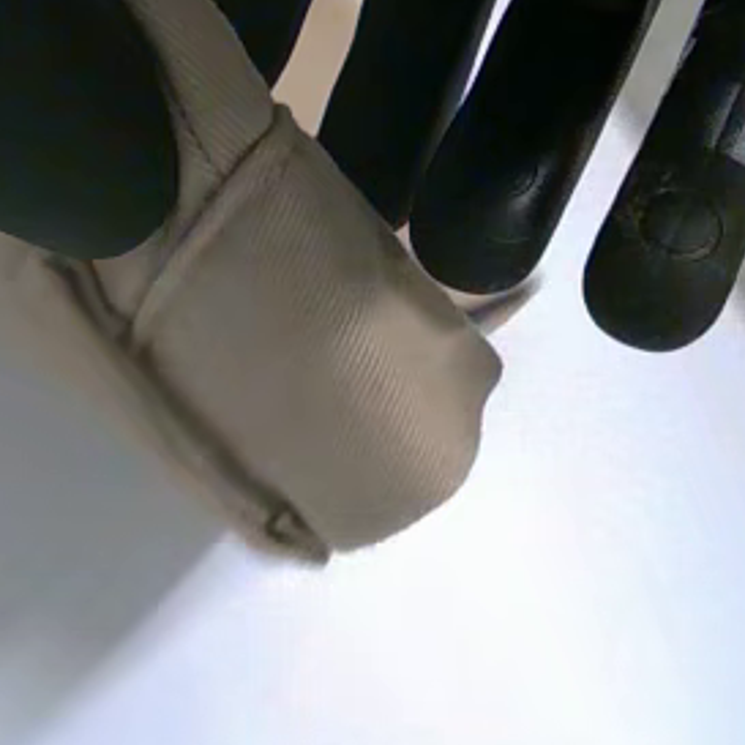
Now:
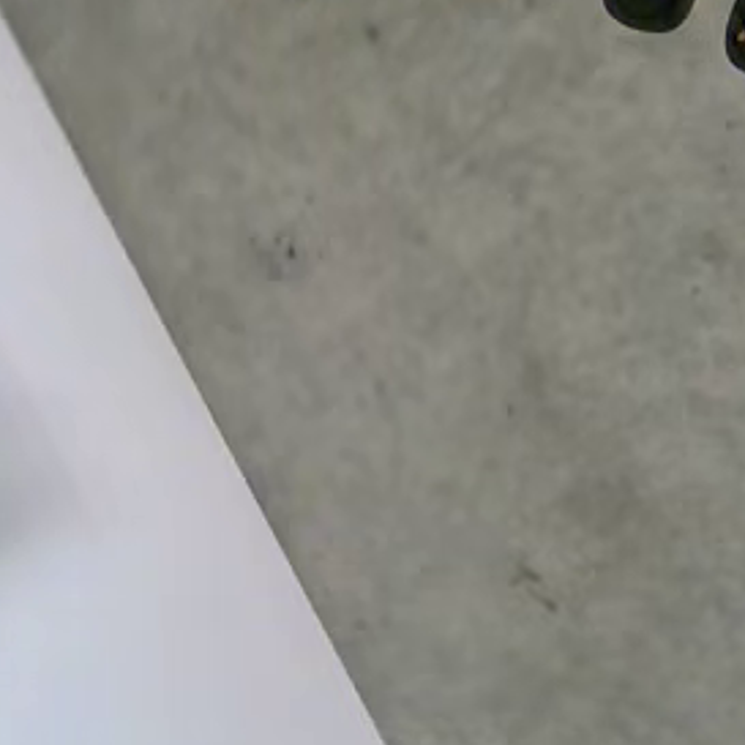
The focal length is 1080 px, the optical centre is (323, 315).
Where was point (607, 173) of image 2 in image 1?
out of view
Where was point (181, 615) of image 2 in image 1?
[695, 385]
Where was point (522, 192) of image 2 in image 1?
out of view
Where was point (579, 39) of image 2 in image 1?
out of view
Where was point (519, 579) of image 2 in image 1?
out of view
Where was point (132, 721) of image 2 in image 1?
[670, 455]
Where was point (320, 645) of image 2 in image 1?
out of view
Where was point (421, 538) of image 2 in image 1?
out of view
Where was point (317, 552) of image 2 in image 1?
out of view
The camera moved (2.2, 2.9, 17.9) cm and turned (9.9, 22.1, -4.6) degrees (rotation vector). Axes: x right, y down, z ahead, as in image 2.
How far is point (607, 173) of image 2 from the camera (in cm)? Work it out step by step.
Same point in image 1: out of view, so can't triangulate
Depth by eye ~ 52.2 cm
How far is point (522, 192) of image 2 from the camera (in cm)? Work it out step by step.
Same point in image 1: out of view, so can't triangulate
Depth by eye ~ 53.1 cm
